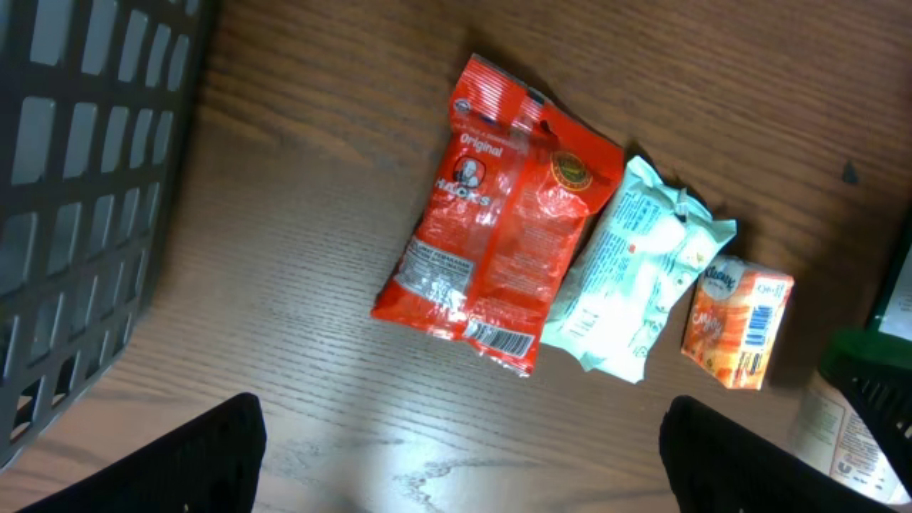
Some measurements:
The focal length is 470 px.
For the snack bag at column 530, row 170 to get to the small orange box at column 743, row 291, it must be dragged across the image to the right.
Considering only the image's vertical axis, the way the small orange box at column 743, row 291 lies from the snack bag at column 530, row 170 is down.
